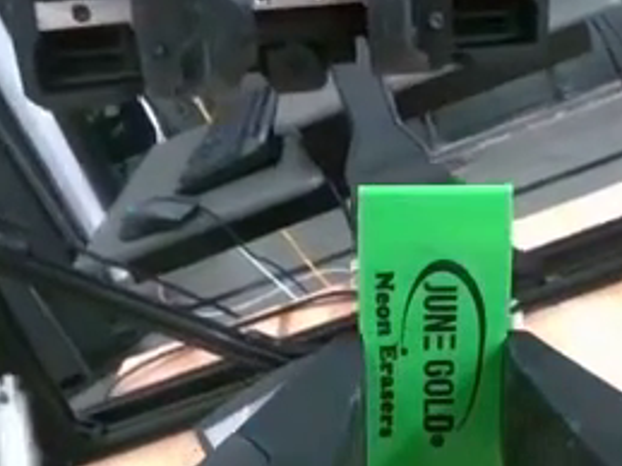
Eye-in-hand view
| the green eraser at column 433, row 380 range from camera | 0.10 meters |
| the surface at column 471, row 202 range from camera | 0.10 meters |
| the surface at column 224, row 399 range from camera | 0.69 meters |
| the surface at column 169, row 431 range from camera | 0.70 meters |
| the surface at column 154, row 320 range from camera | 0.66 meters |
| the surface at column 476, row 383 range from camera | 0.10 meters |
